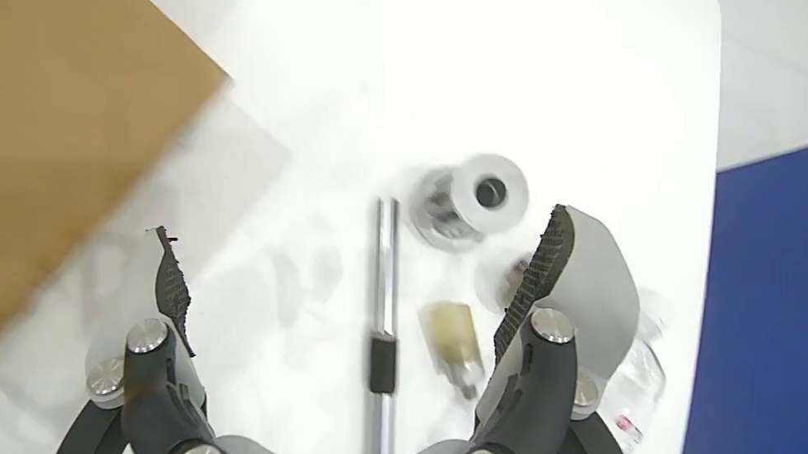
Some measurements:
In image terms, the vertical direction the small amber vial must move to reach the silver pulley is up.
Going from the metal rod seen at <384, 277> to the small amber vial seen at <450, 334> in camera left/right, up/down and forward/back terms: 40 mm right, 33 mm down and 18 mm back.
